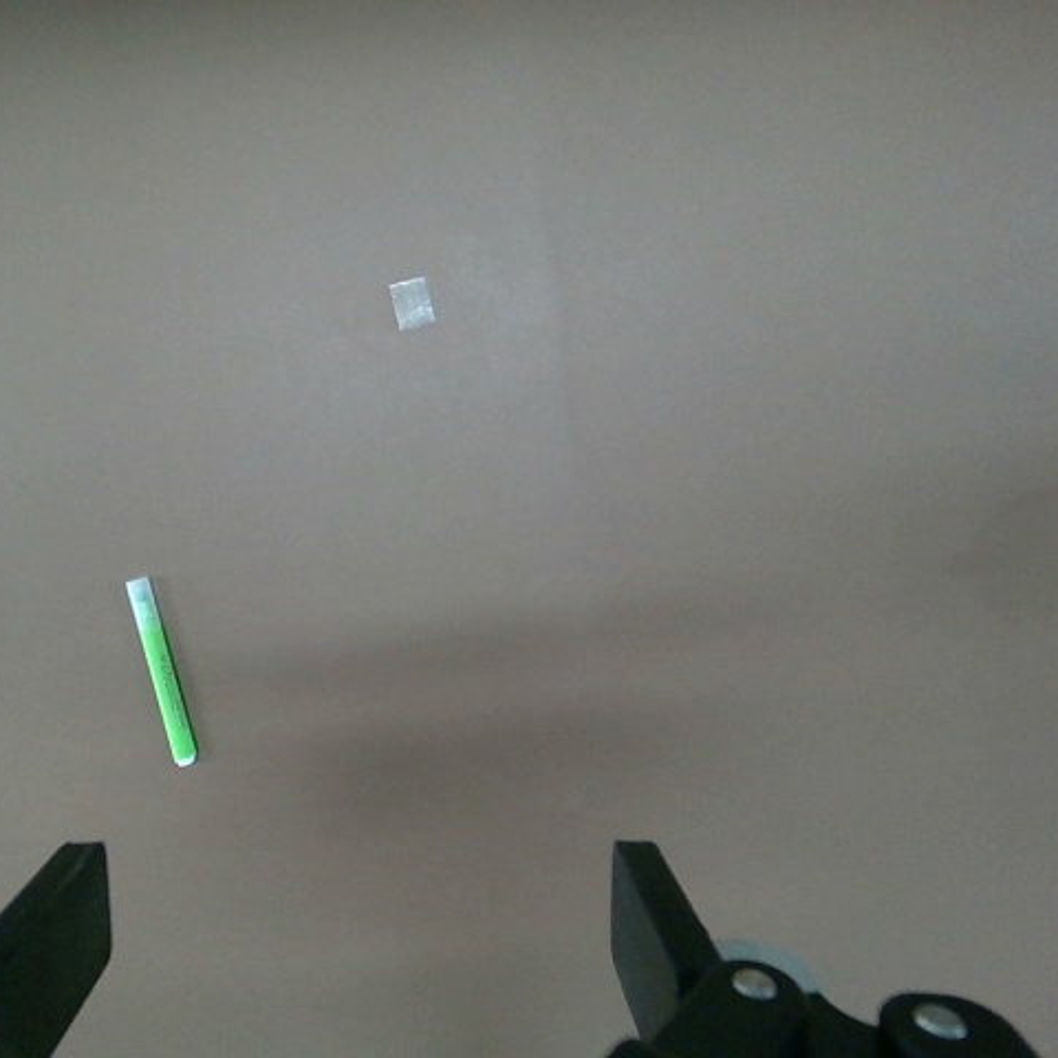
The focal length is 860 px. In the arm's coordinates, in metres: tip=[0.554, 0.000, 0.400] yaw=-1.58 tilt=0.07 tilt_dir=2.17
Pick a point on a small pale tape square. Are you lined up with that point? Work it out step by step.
Small pale tape square: at (413, 303)
Going straight down, the gripper lands at: (438, 553)
Gap right in the picture ≈ -0.012 m
Gap up in the picture ≈ 0.162 m
Picture right, in the arm's axes = (cos(yaw), sin(yaw)) = (cos(-1.58), sin(-1.58)) = (-0.009, -1.000)
Picture up, in the arm's axes = (-sin(yaw), cos(yaw)) = (1.000, -0.009)
Move = gap right · picture right + gap up · picture up = -0.012 · (-0.009, -1.000) + 0.162 · (1.000, -0.009) = (0.162, 0.011) m
New position = tip + move = (0.554, 0.000) + (0.162, 0.011) = (0.716, 0.011) m
Length of the move = √(0.162² + 0.011²) = 0.162 m
Lined up (within 0.02 m)? 0.162 ≥ 0.02, so no
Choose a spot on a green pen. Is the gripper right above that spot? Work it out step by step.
Green pen: at (137, 589)
Going straight down, the gripper lands at: (438, 553)
Gap right in the picture ≈ -0.202 m
Gap up in the picture ≈ -0.022 m
Picture right, in the arm's axes = (cos(yaw), sin(yaw)) = (cos(-1.58), sin(-1.58)) = (-0.009, -1.000)
Picture up, in the arm's axes = (-sin(yaw), cos(yaw)) = (1.000, -0.009)
Move = gap right · picture right + gap up · picture up = -0.202 · (-0.009, -1.000) + (-0.022) · (1.000, -0.009) = (-0.020, 0.202) m
New position = tip + move = (0.554, 0.000) + (-0.020, 0.202) = (0.534, 0.202) m
Length of the move = √((-0.020)² + 0.202²) = 0.203 m
Lined up (within 0.02 m)? 0.203 ≥ 0.02, so no
